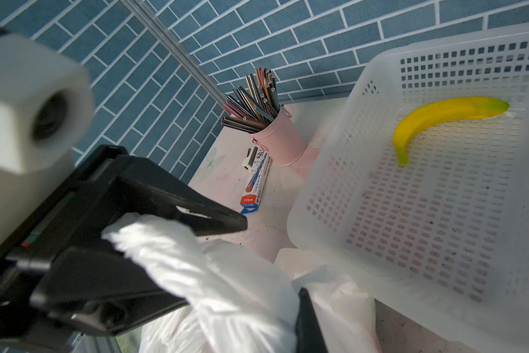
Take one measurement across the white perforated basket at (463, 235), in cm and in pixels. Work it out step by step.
Actual size: about 36.3 cm
Edge pixels: (442, 38), (442, 336)
Size in the image = 336 - 38 = 298 px
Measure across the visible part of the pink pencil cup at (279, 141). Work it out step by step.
Actual size: about 8.2 cm
Edge pixels: (268, 153), (295, 126)
Size in the image = sqrt((295 - 268)^2 + (153 - 126)^2) = 38 px
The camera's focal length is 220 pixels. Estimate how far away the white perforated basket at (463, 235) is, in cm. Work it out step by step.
Distance = focal length * actual size / size in the image = 220 * 36.3 / 298 = 26.8 cm
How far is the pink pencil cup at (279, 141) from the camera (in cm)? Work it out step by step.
Distance = focal length * actual size / size in the image = 220 * 8.2 / 38 = 47.5 cm
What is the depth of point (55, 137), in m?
0.07
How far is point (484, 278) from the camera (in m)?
0.25
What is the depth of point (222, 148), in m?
0.73
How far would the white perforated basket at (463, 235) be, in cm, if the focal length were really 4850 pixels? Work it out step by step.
Distance = focal length * actual size / size in the image = 4850 * 36.3 / 298 = 590.8 cm
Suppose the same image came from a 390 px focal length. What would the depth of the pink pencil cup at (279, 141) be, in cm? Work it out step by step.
Distance = focal length * actual size / size in the image = 390 * 8.2 / 38 = 84.2 cm
